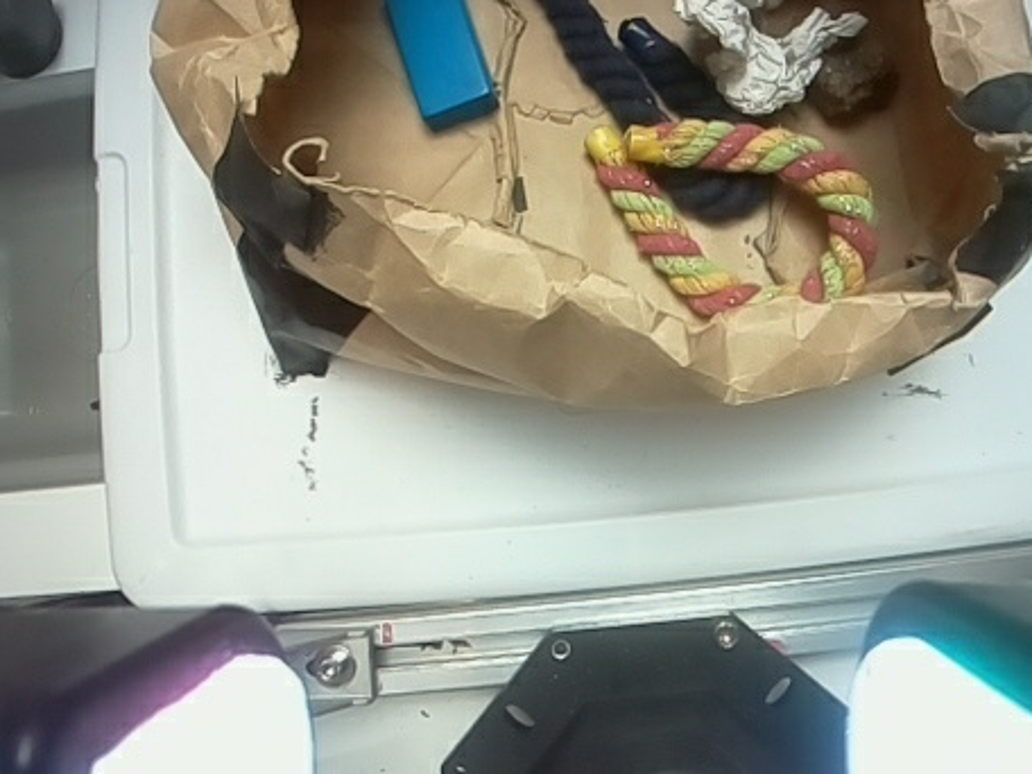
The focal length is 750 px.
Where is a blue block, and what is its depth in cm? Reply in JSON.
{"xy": [440, 39], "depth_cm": 29.3}
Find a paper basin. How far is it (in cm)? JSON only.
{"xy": [528, 299], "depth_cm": 19.5}
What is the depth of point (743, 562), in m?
0.300
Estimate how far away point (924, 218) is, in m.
0.285
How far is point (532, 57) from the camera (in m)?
0.304
